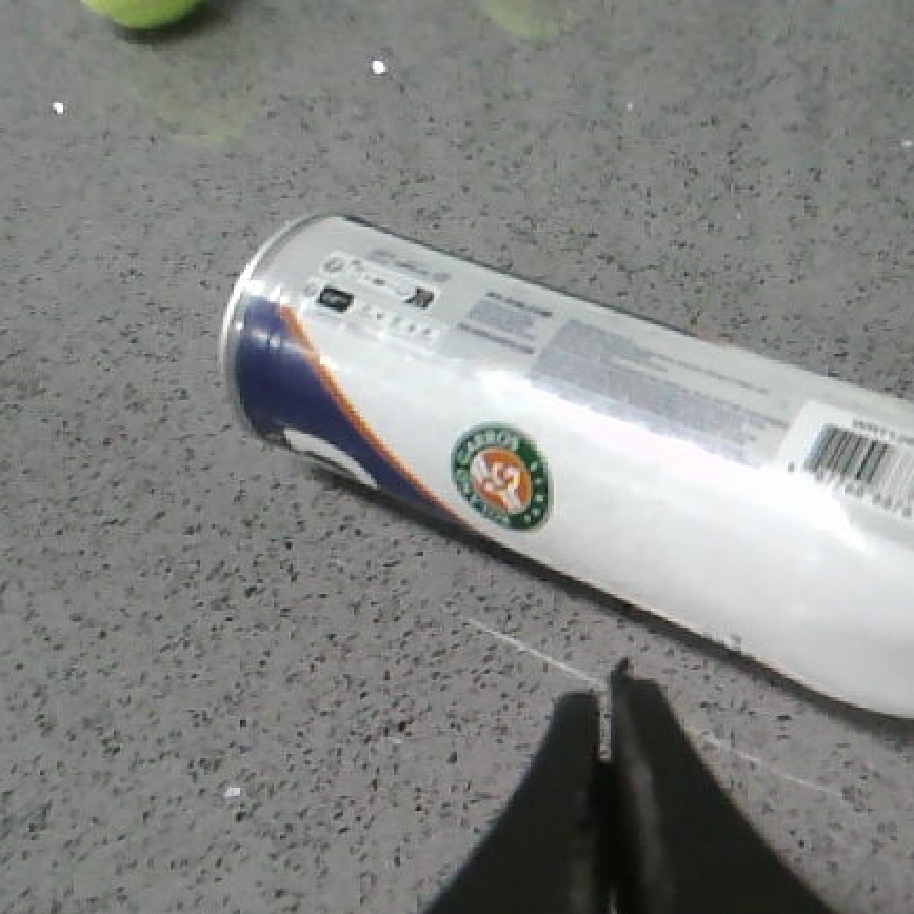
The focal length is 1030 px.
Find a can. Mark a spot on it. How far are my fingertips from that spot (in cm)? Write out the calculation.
Where the fingertips would meet: pixel (620, 765), depth ≈ 11.7 cm
Can: pixel (803, 517), depth ≈ 23.1 cm
Ahead = object depth − fingertip depth = 23.1 − 11.7 = 11.4 cm
Right of the fingertips ≈ 4.4 cm
Down from the fingertips ≈ -2.4 cm
Straight-line distance = √(ahead² + right² + down²) = √(11.4² + 4.4² + (-2.4)²) = 12.5 cm
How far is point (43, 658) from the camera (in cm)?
30.7
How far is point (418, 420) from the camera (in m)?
0.266
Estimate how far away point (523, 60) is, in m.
0.456
